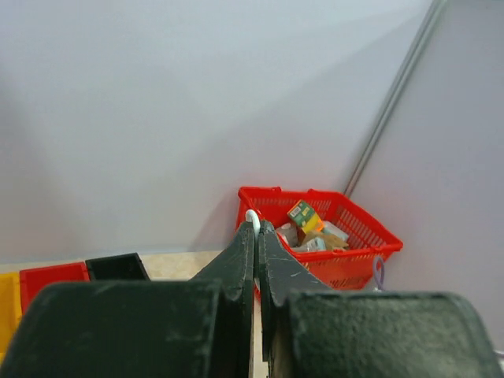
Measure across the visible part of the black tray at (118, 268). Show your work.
Real size ≈ 12.3 cm
Opposite edges: (87, 267), (143, 266)
Size in the image = √((143 - 87)² + (267 - 266)²) = 56 px
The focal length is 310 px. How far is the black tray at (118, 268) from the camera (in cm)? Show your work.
Distance from the camera = focal length · real size / size in the image = 310 · 12.3 / 56 = 68.1 cm
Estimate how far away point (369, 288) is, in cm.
3.3
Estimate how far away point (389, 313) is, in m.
0.03
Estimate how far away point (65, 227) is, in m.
0.76
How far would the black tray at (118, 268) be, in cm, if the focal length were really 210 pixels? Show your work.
Distance from the camera = focal length · real size / size in the image = 210 · 12.3 / 56 = 46.1 cm
